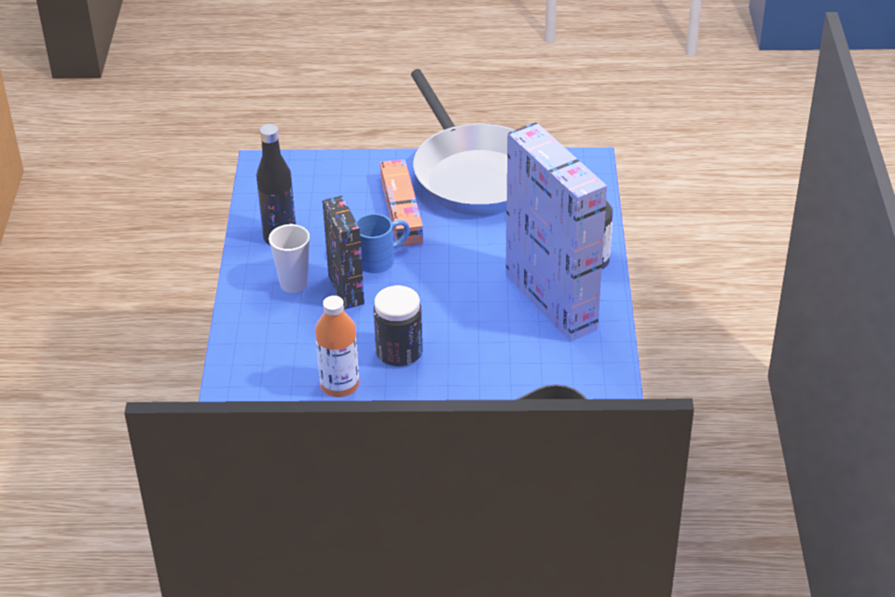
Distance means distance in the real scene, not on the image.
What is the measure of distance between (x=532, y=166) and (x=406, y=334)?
1.084 feet

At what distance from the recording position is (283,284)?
9.221ft

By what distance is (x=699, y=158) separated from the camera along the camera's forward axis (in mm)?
4099

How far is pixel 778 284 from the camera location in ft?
12.284

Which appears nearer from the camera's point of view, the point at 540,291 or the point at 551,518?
the point at 551,518

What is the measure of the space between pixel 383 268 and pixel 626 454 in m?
0.812

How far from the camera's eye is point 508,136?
8.679 ft

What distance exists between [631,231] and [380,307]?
139.3cm

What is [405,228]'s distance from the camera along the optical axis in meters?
2.864

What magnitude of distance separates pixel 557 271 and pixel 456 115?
64.79 inches

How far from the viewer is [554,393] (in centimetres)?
258.5

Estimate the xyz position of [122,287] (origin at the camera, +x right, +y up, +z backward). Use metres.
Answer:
(-0.736, 0.024, -3.768)

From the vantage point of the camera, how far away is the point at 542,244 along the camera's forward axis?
8.794 feet

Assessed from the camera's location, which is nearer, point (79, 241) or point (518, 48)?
point (79, 241)

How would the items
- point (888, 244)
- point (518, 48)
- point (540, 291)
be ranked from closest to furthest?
point (888, 244) < point (540, 291) < point (518, 48)

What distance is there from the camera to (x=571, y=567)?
2314mm

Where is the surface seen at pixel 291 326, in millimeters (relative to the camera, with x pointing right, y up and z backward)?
(-259, -47, -2755)

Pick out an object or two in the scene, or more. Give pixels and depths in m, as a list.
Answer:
- mug [378, 242]: 2.809 m
- box [555, 229]: 2.621 m
